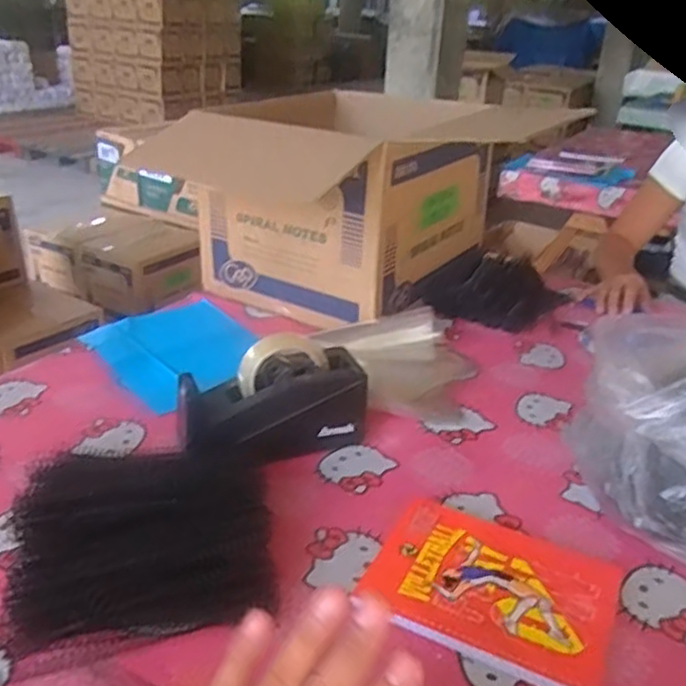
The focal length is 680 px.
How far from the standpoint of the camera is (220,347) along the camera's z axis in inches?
42.48

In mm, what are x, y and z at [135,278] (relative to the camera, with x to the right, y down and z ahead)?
(-862, -268, 2828)

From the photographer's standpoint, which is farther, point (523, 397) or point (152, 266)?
point (152, 266)

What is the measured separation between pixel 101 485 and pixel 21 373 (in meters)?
0.37

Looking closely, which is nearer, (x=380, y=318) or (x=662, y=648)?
(x=662, y=648)

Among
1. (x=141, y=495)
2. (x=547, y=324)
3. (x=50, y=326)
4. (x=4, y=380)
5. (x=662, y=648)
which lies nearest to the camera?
(x=662, y=648)

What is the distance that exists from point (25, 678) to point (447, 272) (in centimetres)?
91.4

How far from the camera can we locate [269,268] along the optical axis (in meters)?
1.09

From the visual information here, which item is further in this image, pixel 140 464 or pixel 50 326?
pixel 50 326

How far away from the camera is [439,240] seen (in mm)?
1168

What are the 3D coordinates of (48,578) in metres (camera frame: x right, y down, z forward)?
(-0.241, 0.193, 0.559)

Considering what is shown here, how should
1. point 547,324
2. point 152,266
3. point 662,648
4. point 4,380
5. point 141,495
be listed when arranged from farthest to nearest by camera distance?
1. point 152,266
2. point 547,324
3. point 4,380
4. point 141,495
5. point 662,648

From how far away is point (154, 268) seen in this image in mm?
2843

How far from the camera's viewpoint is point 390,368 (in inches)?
39.35

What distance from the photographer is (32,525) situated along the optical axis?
593 mm

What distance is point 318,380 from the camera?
749 millimetres

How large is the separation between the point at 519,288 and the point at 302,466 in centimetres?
59.6

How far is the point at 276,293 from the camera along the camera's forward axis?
111.2 cm

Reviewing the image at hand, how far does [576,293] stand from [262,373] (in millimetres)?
709

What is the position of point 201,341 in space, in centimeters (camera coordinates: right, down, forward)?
(-22.2, -0.2, 107.4)

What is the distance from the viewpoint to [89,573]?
1.853 ft

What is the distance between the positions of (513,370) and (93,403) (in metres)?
0.57

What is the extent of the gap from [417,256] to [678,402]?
0.57m
